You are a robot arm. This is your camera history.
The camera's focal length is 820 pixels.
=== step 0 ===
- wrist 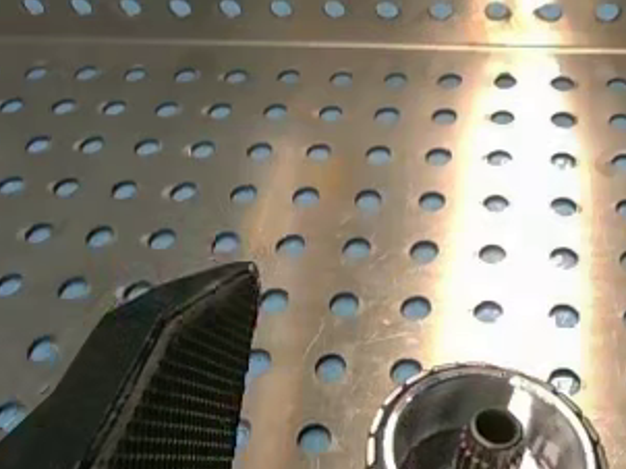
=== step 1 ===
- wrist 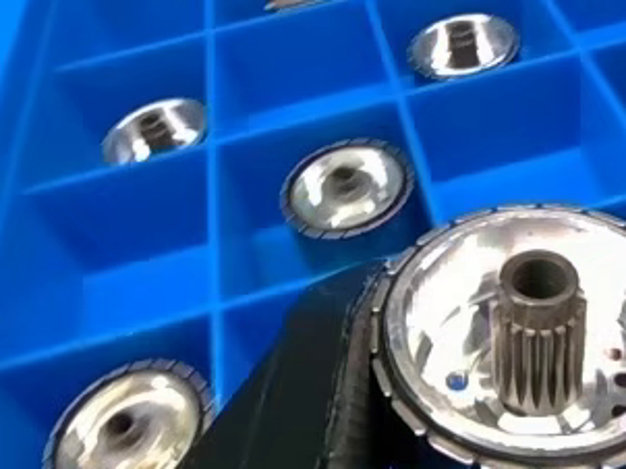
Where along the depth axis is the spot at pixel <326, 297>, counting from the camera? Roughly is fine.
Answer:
89 millimetres
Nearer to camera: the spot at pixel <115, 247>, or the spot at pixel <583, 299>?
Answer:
The spot at pixel <583, 299>
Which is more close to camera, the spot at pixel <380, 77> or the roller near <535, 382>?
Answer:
The roller near <535, 382>
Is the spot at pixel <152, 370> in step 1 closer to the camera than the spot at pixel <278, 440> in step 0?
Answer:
No
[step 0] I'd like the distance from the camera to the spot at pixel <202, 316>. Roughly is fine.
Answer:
89 millimetres
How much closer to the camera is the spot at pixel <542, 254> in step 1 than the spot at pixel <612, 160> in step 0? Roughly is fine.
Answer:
110 millimetres
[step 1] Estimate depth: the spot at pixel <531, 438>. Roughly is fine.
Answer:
75 millimetres
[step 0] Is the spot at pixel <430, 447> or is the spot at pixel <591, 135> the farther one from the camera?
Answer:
The spot at pixel <591, 135>
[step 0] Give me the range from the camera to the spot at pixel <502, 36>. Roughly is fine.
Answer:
223 millimetres
